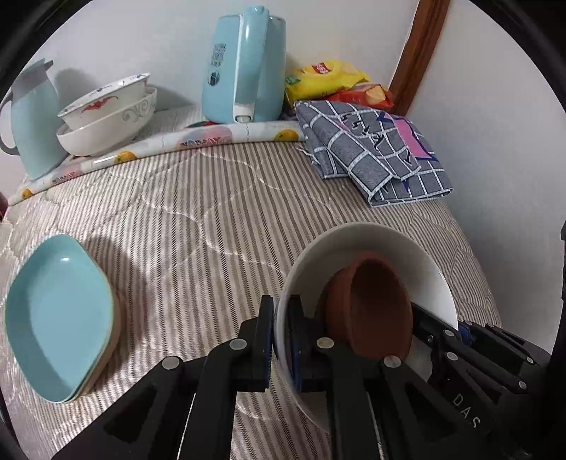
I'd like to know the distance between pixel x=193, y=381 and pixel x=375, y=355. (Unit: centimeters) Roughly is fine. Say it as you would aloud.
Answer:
ten centimetres
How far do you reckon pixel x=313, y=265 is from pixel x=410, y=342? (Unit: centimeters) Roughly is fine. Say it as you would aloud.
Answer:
eight centimetres
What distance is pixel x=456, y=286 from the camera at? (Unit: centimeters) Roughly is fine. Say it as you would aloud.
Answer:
twenty-three centimetres
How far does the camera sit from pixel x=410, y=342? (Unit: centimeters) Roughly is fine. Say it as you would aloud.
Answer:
eleven centimetres
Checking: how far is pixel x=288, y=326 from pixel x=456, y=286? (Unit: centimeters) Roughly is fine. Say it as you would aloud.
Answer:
twenty-eight centimetres
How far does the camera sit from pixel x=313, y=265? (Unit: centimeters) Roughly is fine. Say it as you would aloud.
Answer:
twelve centimetres
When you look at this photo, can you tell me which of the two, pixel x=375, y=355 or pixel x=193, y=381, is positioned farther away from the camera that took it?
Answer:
pixel x=375, y=355
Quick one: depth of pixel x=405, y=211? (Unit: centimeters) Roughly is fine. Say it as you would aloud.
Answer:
twenty-eight centimetres
